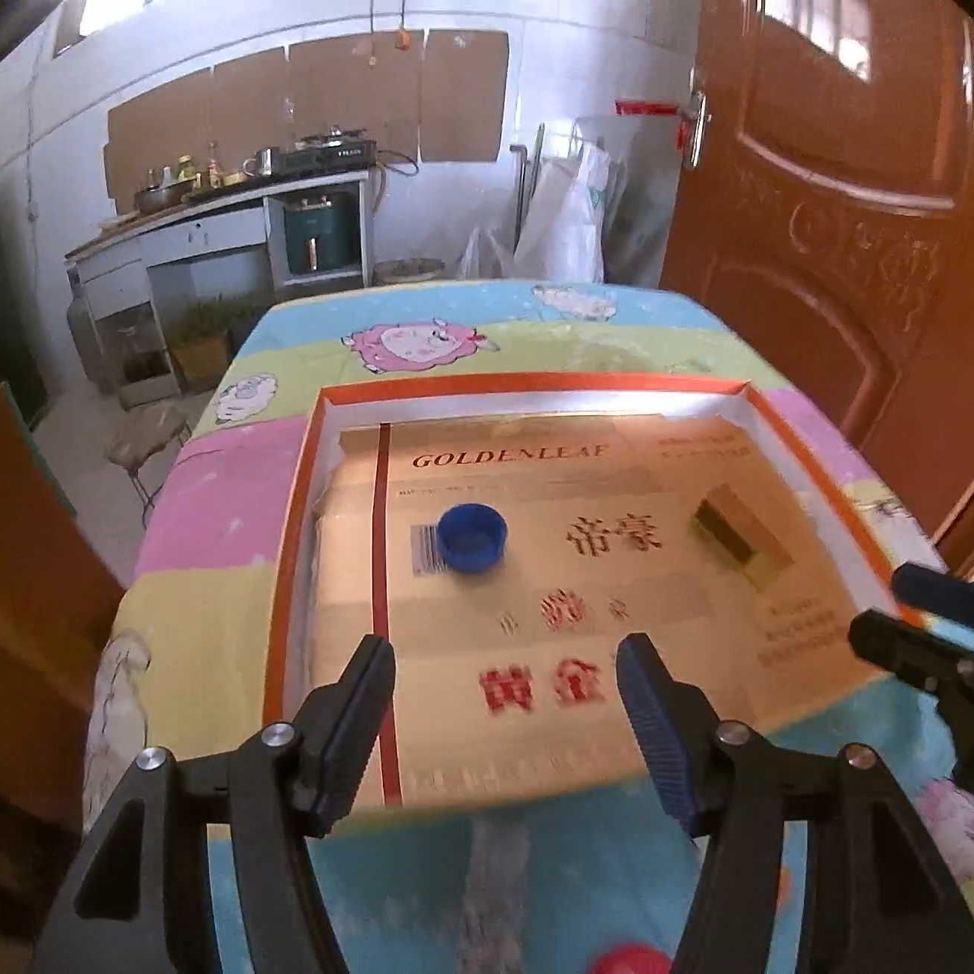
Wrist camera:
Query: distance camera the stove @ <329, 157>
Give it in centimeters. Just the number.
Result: 100.2
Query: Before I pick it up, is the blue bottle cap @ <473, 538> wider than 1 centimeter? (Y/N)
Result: Y
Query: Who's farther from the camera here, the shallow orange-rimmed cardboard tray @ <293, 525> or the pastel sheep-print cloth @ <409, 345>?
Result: pastel sheep-print cloth
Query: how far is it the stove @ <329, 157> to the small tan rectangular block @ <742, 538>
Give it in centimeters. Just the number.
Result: 153.9
